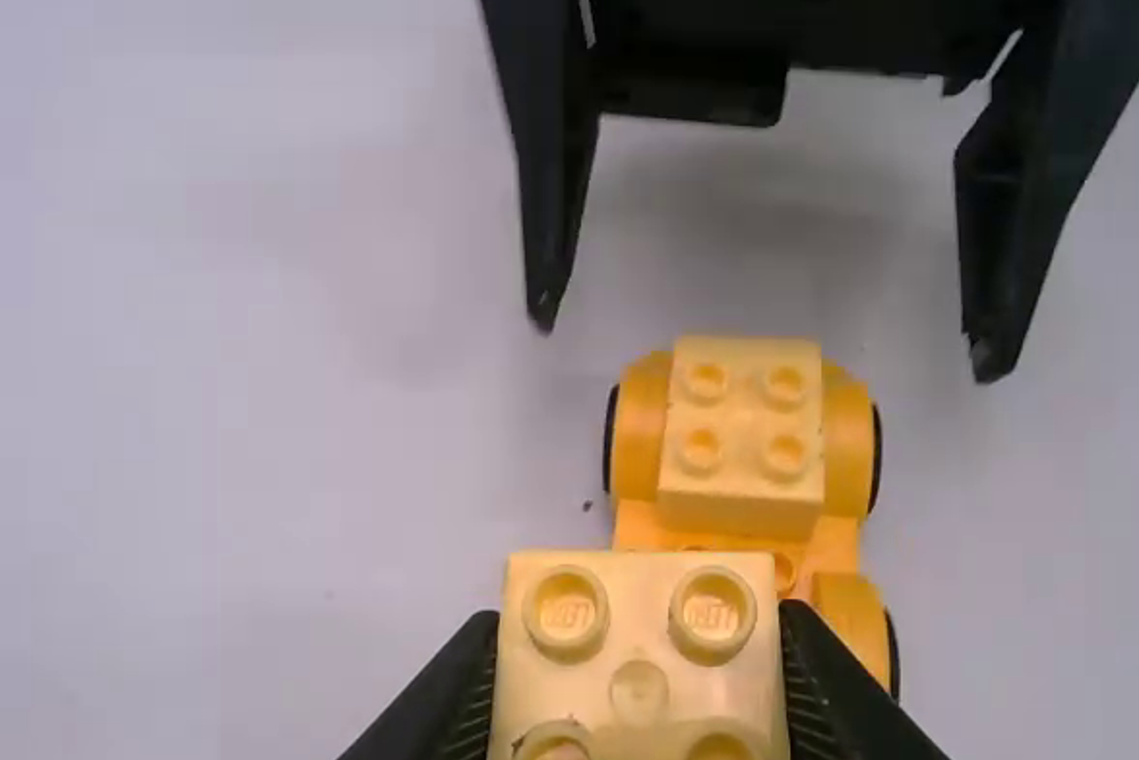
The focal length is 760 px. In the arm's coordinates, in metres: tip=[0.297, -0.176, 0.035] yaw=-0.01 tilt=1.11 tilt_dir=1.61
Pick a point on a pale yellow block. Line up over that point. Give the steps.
Pale yellow block: pixel (640, 677)
Going straight down, the gripper lands at: (640, 648)
Error right in the picture ≈ 0.001 m
Error up in the picture ≈ -0.006 m
Picture right, in the arm's axes = (cos(yaw), sin(yaw)) = (cos(-0.01), sin(-0.01)) = (1.000, -0.010)
Picture up, in the arm's axes = (-sin(yaw), cos(yaw)) = (0.010, 1.000)
Move = error right · picture right + error up · picture up = 0.001 · (1.000, -0.010) + (-0.006) · (0.010, 1.000) = (0.001, -0.006) m
Goal = tip + move = (0.297, -0.176) + (0.001, -0.006) = (0.298, -0.182) m
Distance to move = √(0.001² + (-0.006)²) = 0.006 m
Lined up already (within 0.02 m)? 0.006 < 0.02, so yes
